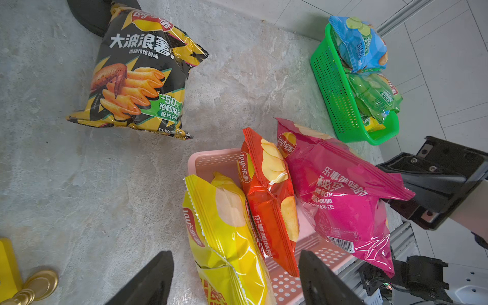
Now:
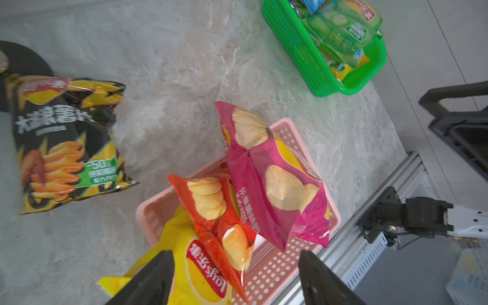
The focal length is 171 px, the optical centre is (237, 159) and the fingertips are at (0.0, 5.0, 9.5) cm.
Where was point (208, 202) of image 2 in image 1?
[275, 165]
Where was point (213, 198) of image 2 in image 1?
[280, 162]
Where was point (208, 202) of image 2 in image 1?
[275, 164]
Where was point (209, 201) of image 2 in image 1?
[276, 163]
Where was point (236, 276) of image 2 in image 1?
[290, 245]
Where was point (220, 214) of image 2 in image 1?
[282, 180]
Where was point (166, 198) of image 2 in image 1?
[212, 163]
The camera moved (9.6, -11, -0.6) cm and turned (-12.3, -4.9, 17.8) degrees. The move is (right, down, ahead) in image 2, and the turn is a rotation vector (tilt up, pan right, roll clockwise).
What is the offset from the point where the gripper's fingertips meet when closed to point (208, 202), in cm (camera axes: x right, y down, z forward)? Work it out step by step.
Match in image 1: (275, 165)
Lens distortion: small
Corrected for the turn = (275, 165) rotated by (12.3, 4.9, -17.8) degrees = (286, 113)
Disparity in y = 113 − 202 = -89 px
Pixels from centre = 113 − 159 = -46 px
Depth = (focal length × move down − pixels from centre × move ahead) / disparity = (171 × (-11) − (-46) × (-0.6)) / (-89) = (-1881 − 27.6) / (-89) = -1908.6 / (-89) = 21.4 cm
Right of the camera ≈ -3.6 cm
Down from the camera ≈ 5.1 cm
Offset = (right, down, depth) − fingertips = (-3.6, 5.1, 21.4) − (0.0, 5.0, 9.5) = (-3.6, 0.1, 11.9) cm
Between the fingers? no
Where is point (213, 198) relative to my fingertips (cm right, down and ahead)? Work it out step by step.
Match in image 1: (280, 162)
Lens distortion: small
Corrected for the turn = (280, 162) rotated by (12.3, 4.9, -17.8) degrees = (290, 108)
Disparity in y = 108 − 198 = -90 px
Pixels from centre = 108 − 159 = -51 px
Depth = (focal length × move down − pixels from centre × move ahead) / disparity = (171 × (-11) − (-51) × (-0.6)) / (-90) = (-1881 − 30.6) / (-90) = -1911.6 / (-90) = 21.2 cm
Right of the camera ≈ -3.0 cm
Down from the camera ≈ 4.5 cm
Offset = (right, down, depth) − fingertips = (-3.0, 4.5, 21.2) − (0.0, 5.0, 9.5) = (-3.0, -0.5, 11.7) cm
Between the fingers? no
